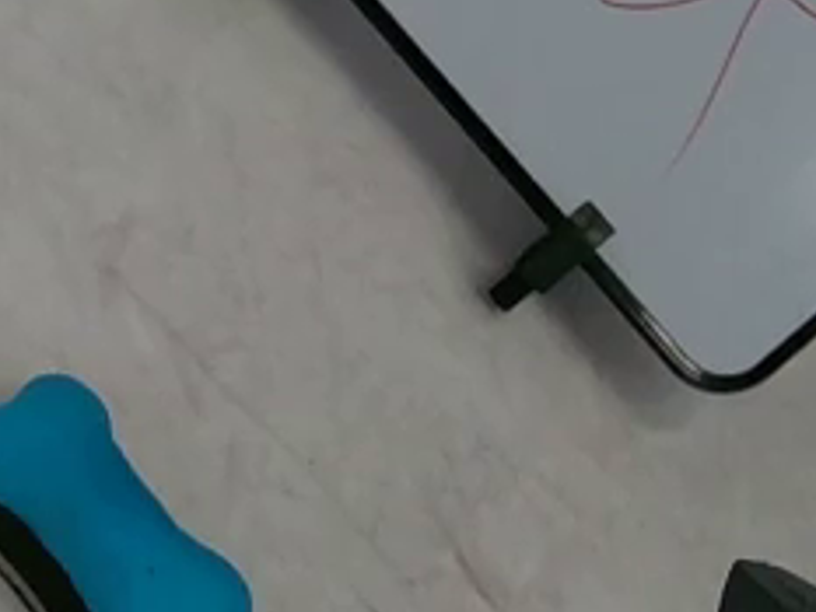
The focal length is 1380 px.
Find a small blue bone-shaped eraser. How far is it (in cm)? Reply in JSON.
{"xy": [29, 477], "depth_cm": 28.3}
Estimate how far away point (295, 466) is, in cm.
34.7
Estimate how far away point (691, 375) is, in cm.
41.5
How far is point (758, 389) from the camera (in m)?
0.472
